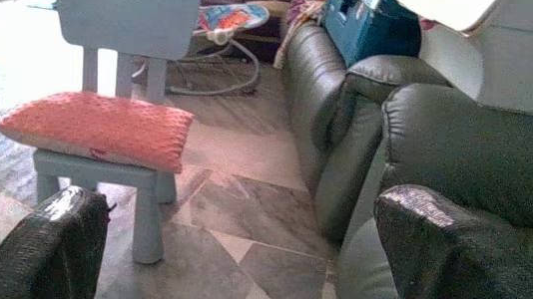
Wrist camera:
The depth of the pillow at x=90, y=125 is 92 centimetres.
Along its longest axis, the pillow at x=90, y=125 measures 40 centimetres.
